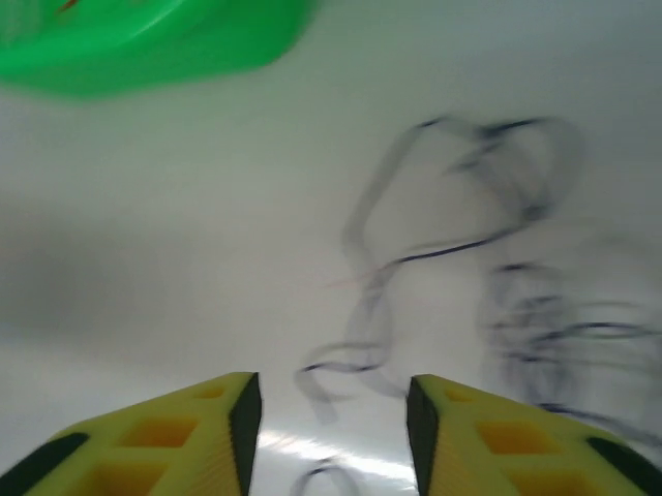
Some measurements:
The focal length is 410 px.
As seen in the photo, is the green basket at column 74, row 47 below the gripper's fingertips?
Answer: No.
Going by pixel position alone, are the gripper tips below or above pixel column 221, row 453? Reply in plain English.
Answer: The gripper tips appear above pixel column 221, row 453 in the 2D image.
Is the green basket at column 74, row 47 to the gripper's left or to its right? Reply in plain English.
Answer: I'm going with left.
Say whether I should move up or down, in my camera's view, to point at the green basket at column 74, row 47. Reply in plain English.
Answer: Up, in the camera frame.
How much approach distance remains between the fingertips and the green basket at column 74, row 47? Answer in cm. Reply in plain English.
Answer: Close to 10.5 cm.
